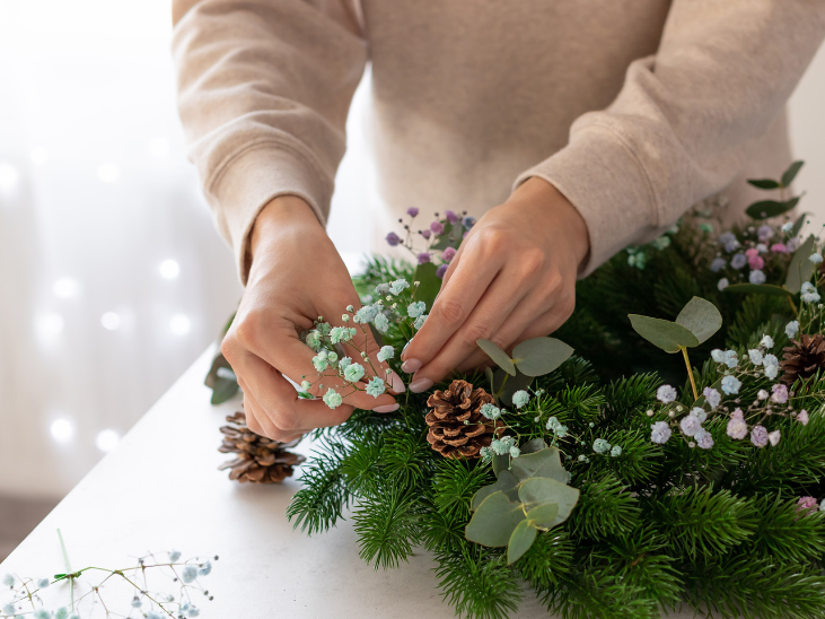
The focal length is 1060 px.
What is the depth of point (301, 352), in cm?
58.8
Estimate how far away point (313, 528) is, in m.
0.626
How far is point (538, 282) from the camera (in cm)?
62.3
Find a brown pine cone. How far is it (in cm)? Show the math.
Position in the image: (256, 453)
Opposite edges: (219, 430), (291, 473)
Size in the image = sqrt((291 - 219)^2 + (473 - 430)^2) = 84 px
True size ≈ 5.5 cm
Depth = focal length * true size / size in the image = 1060 * 5.5 / 84 = 69.4 cm
